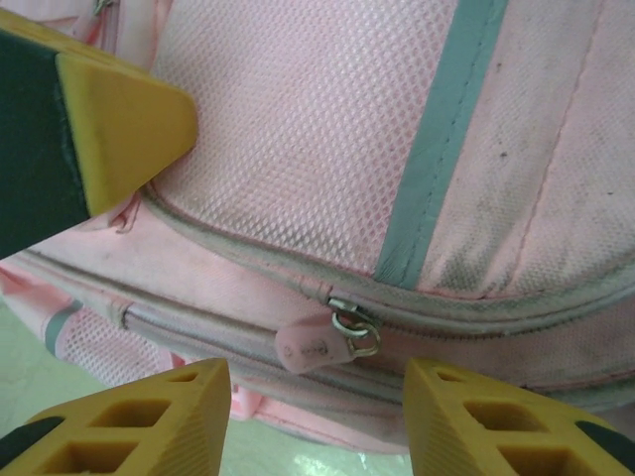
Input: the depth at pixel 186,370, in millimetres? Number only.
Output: 83
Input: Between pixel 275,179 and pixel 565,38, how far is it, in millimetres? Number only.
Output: 69
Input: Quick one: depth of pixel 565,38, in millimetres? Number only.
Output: 80
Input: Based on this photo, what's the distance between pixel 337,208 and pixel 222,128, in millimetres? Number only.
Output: 37
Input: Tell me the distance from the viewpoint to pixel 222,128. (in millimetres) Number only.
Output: 98
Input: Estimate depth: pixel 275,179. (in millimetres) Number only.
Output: 93
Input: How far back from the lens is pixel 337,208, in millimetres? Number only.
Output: 90
